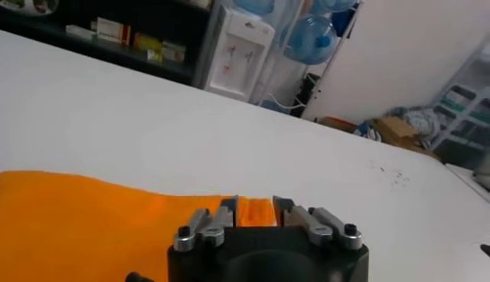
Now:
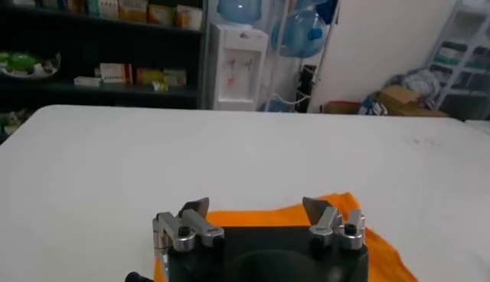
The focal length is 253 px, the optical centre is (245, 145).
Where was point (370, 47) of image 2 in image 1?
[380, 72]
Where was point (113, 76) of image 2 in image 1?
[109, 34]
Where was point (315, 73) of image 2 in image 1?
[316, 83]
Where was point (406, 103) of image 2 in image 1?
[401, 137]
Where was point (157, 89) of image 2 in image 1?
[150, 58]
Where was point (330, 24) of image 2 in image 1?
[341, 37]
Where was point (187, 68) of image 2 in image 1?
[188, 46]
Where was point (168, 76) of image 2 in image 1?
[167, 48]
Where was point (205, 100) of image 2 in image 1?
[200, 82]
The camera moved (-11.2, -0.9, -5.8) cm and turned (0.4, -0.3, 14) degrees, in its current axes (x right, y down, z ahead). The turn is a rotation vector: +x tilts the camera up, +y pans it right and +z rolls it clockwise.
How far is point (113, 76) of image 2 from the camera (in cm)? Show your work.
Same point in image 1: (109, 34)
Lens distortion: small
Corrected for the turn = (109, 34) rotated by (-0.4, 0.3, -14) degrees = (89, 72)
Shift in x = 89 - 113 = -24 px
Pixels from centre = 89 - 245 = -156 px
Depth = (focal length * move right - pixels from centre * move ahead) / shift = (253 * (-11.2) - (-156) * (-5.8)) / (-24) = (-2833.6 - 904.8) / (-24) = -3738.4 / (-24) = 155.8 cm
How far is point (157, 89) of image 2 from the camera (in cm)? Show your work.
Same point in image 1: (150, 58)
Lens distortion: small
Corrected for the turn = (150, 58) rotated by (-0.4, 0.3, -14) degrees = (134, 85)
Shift in x = 134 - 157 = -23 px
Pixels from centre = 134 - 245 = -111 px
Depth = (focal length * move right - pixels from centre * move ahead) / shift = (253 * (-11.2) - (-111) * (-5.8)) / (-23) = (-2833.6 - 643.8) / (-23) = -3477.4 / (-23) = 151.2 cm
